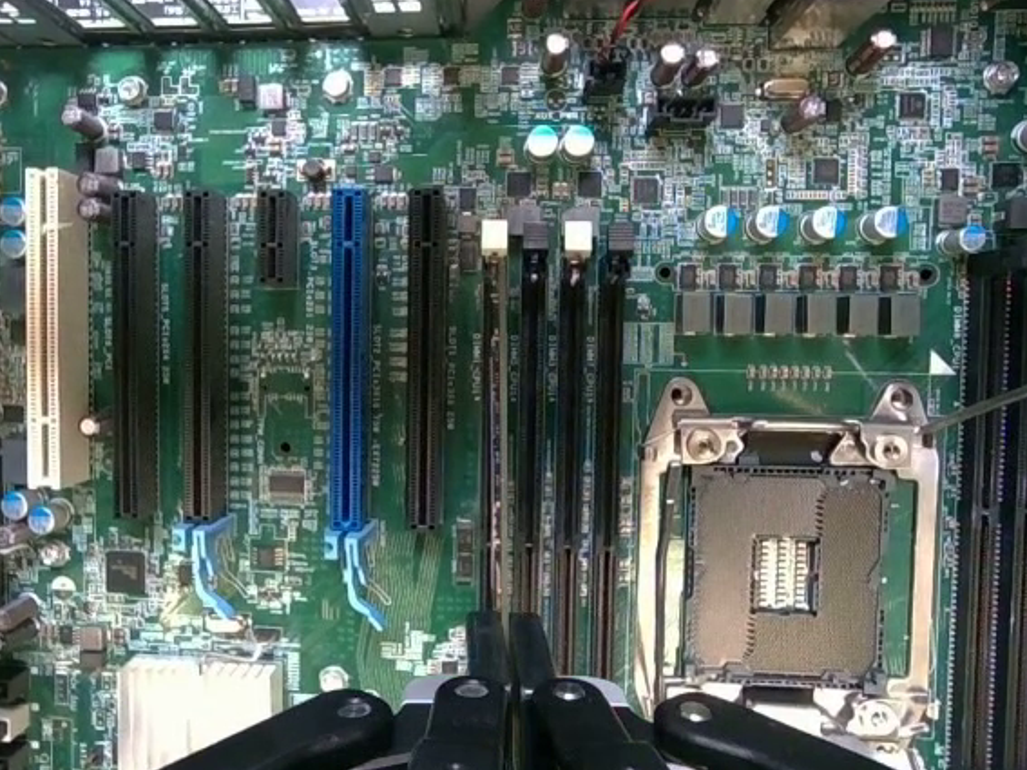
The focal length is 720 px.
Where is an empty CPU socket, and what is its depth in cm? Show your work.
Position in the image: (783, 557)
Edges: (641, 550), (936, 555)
Apparent span = sqrt((936 - 641)^2 + (555 - 550)^2) = 295 px
True span: about 7.7 cm
Distance from the camera = focal length * true span / apparent span = 720 * 7.7 / 295 = 18.8 cm
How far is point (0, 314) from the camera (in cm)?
20.3
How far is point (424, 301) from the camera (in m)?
0.190
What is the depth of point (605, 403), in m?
0.190
